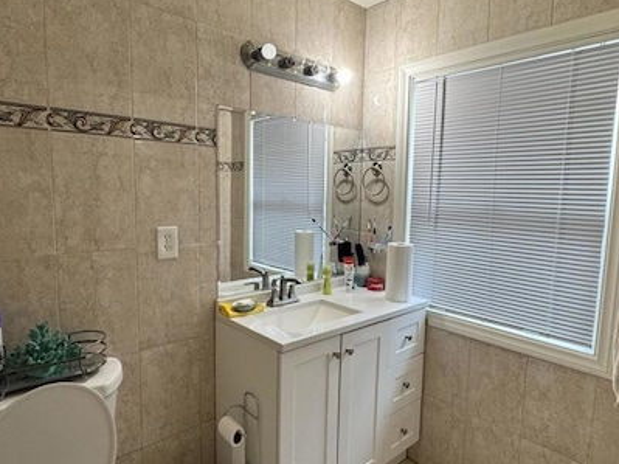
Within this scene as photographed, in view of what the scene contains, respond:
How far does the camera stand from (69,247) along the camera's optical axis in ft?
4.73

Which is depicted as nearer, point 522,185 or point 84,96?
point 84,96

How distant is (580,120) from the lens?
158 cm

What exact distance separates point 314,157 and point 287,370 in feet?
4.00

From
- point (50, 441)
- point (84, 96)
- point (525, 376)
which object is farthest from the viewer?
point (525, 376)

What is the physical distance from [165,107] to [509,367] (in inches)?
75.8

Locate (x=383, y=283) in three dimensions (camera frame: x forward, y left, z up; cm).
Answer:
(229, -44, -30)

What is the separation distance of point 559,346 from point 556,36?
4.31 feet

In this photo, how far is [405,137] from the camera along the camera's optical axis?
218cm

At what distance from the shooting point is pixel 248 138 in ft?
6.25

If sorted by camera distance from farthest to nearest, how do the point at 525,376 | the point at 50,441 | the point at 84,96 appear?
the point at 525,376, the point at 84,96, the point at 50,441

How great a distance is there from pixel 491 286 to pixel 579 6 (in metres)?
1.24

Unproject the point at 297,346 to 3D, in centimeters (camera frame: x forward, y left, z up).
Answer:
(152, 5, -45)

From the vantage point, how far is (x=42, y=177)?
1.38 m

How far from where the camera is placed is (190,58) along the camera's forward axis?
1.67 m

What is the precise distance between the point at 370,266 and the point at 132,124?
1.50 meters

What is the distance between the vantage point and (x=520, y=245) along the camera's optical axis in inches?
70.2

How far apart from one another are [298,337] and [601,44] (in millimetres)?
1666

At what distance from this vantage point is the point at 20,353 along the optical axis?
4.19ft

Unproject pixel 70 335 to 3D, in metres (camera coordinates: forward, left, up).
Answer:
(1.45, 0.87, -0.38)

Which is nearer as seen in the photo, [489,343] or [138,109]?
[138,109]

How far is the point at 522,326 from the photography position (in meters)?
1.78

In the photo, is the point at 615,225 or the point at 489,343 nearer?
the point at 615,225
